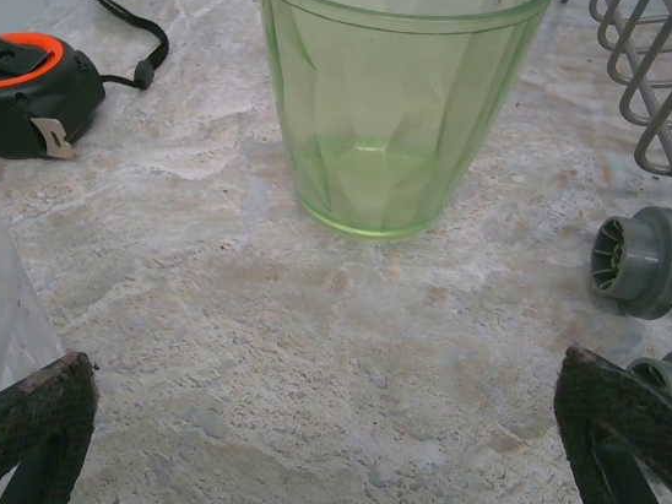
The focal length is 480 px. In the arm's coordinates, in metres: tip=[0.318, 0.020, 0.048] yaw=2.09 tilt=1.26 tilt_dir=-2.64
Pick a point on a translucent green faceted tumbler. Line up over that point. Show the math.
Translucent green faceted tumbler: at (401, 75)
Spot straight below the gripper: (317, 454)
Error right in the image ≈ 0.017 m
Error up in the image ≈ 0.065 m
Image right, in the arm's axes = (cos(yaw), sin(yaw)) = (cos(2.09), sin(2.09)) = (-0.496, 0.868)
Image up, in the arm's axes = (-sin(yaw), cos(yaw)) = (-0.868, -0.496)
Move = error right × image right + error up × image up = 0.017 × (-0.496, 0.868) + 0.065 × (-0.868, -0.496) = (-0.065, -0.017) m
Goal = tip + move = (0.318, 0.020) + (-0.065, -0.017) = (0.253, 0.003) m
Length of the move = √((-0.065)² + (-0.017)²) = 0.067 m
Lined up before moving (within 0.02 m)? 0.067 ≥ 0.02, so no
